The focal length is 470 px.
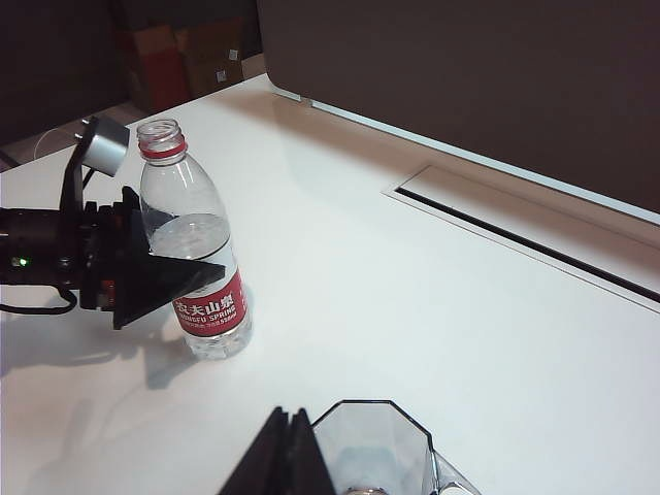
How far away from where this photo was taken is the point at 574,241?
0.574m

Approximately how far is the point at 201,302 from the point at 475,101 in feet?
1.576

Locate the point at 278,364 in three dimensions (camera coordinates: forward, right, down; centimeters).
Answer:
(44.8, -5.4, 11.3)

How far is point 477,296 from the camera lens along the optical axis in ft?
1.668

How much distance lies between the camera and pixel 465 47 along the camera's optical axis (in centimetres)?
62.6

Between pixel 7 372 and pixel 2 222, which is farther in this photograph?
pixel 7 372

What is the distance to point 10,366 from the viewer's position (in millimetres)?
456

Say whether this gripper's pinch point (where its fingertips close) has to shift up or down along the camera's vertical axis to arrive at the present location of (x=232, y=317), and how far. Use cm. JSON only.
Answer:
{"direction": "down", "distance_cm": 2.7}

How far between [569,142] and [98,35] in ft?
8.935

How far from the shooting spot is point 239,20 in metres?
2.954

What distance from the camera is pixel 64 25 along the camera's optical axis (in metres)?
2.419

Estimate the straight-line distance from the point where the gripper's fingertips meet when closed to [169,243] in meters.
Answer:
0.284

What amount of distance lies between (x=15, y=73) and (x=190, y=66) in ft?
2.891

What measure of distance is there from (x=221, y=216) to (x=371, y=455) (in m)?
0.211

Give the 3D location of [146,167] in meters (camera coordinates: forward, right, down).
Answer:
(0.335, -0.135, -0.056)

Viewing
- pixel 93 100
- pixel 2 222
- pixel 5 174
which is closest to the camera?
pixel 2 222

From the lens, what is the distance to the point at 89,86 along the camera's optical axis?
8.611 feet

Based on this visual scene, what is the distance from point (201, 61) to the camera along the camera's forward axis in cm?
283.9

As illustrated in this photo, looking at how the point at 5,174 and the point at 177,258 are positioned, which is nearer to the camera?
the point at 177,258

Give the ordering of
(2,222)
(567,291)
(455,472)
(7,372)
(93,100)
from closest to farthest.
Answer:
1. (455,472)
2. (2,222)
3. (7,372)
4. (567,291)
5. (93,100)

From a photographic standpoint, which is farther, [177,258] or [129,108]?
[129,108]

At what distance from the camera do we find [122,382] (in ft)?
1.437

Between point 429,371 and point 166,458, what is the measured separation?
0.776 feet

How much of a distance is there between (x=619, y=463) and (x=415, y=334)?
0.194 m

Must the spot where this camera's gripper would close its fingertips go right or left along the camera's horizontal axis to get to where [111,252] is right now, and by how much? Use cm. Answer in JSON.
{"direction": "left", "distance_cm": 15.1}

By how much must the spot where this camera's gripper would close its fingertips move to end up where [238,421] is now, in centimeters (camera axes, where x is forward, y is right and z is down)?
(30.7, -7.4, 11.3)

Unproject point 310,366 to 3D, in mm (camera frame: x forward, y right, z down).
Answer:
(445, -24, 115)
